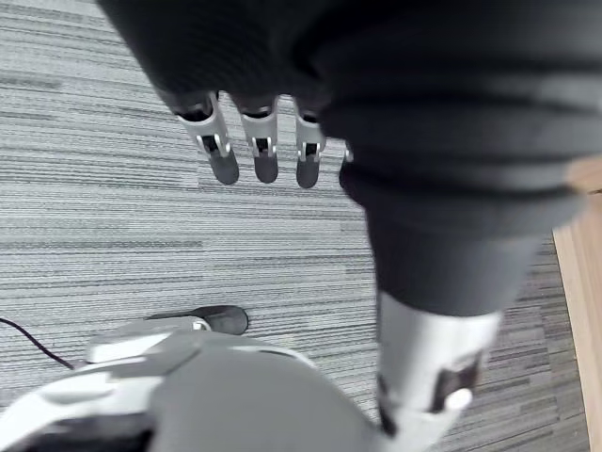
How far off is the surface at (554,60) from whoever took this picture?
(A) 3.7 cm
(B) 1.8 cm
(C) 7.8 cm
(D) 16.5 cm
A
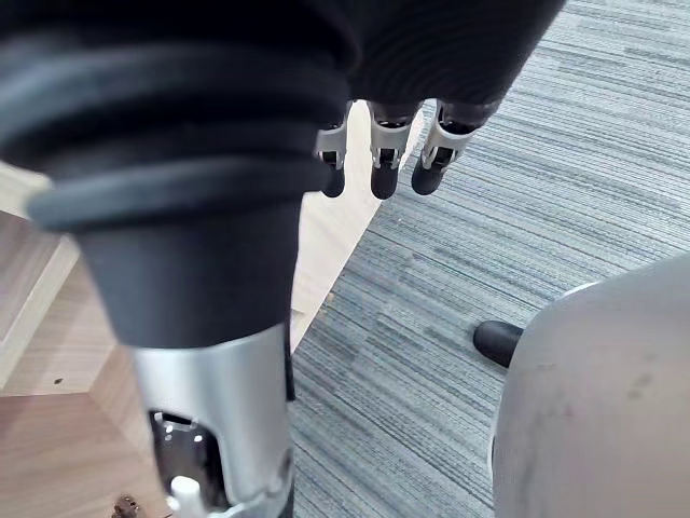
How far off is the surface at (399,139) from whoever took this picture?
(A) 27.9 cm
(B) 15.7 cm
B
